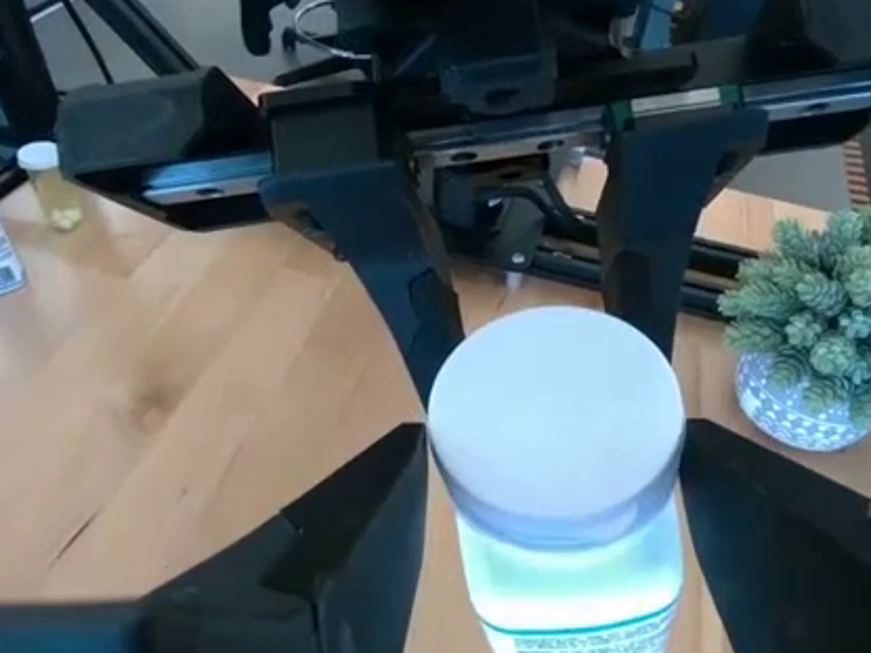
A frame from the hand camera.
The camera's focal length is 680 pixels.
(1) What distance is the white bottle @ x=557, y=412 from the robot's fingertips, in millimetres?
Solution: 12
